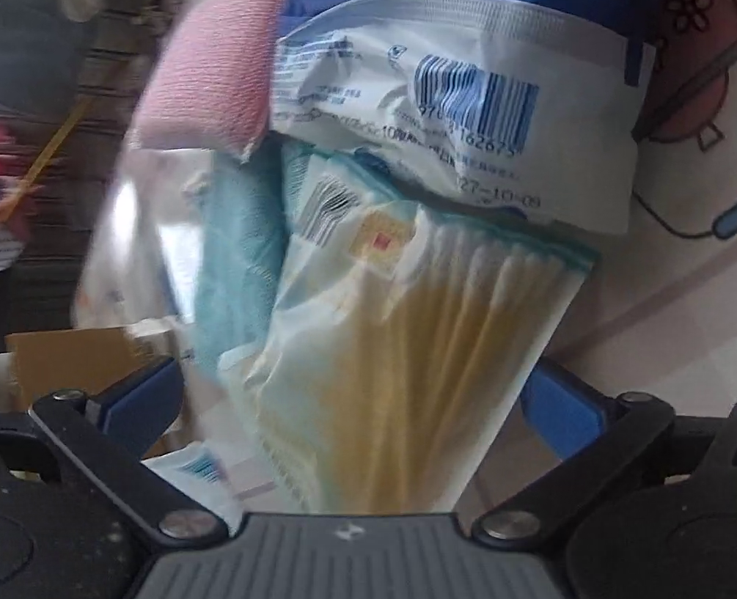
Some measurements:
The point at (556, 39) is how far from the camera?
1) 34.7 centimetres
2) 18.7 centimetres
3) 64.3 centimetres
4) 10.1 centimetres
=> 4) 10.1 centimetres
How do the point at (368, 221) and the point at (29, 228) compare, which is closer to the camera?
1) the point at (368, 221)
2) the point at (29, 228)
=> 1) the point at (368, 221)
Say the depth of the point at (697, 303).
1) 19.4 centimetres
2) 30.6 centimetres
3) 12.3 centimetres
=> 3) 12.3 centimetres
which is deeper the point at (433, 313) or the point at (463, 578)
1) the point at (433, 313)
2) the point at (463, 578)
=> 1) the point at (433, 313)
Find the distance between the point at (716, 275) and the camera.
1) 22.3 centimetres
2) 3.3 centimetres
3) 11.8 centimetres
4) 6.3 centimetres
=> 3) 11.8 centimetres
